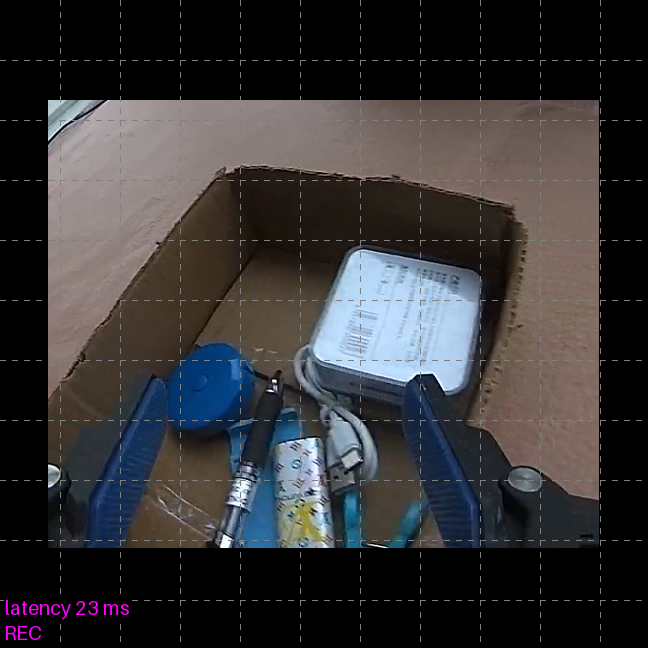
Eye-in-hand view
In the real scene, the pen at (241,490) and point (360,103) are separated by 32cm, point to point.
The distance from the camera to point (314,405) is 23cm.
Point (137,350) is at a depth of 24cm.
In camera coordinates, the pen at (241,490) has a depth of 19cm.
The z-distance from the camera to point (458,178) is 30cm.
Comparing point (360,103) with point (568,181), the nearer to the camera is point (568,181).
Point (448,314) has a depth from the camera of 21cm.
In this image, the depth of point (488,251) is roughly 22cm.
